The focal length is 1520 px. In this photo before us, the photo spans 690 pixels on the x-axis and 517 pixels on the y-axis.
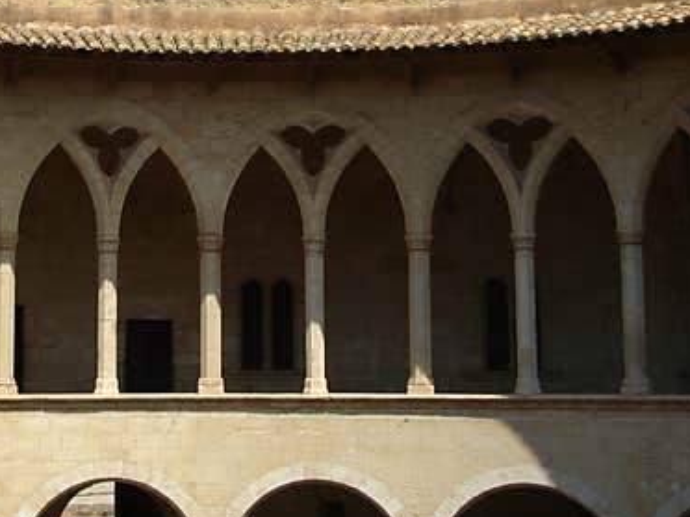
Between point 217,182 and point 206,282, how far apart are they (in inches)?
55.3

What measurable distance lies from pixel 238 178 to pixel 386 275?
2.85 meters

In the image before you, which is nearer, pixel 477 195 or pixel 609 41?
pixel 609 41

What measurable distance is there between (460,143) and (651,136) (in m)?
2.52

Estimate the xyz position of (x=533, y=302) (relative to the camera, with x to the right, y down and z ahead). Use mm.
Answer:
(2479, 580, 20638)

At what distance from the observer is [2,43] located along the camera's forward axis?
1906 cm

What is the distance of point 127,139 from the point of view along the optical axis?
21032 millimetres

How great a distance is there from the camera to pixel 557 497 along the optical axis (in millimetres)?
23769

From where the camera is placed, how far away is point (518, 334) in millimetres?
20673

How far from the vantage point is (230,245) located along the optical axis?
79.0 feet

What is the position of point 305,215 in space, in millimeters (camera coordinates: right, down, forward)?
(-556, -593, 21157)

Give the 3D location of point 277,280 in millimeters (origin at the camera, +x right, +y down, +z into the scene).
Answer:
(-1076, 352, 24161)

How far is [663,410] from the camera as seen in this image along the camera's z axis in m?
19.5

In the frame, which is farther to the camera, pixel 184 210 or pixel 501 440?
pixel 184 210

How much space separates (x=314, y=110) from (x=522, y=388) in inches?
185

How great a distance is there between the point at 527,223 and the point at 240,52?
446 centimetres

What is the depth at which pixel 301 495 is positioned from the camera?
2422 cm

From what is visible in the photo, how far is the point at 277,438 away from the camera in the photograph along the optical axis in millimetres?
20566

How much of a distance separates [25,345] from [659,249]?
966cm

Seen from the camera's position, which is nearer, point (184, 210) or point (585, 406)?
point (585, 406)

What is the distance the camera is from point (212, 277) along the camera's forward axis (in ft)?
69.3
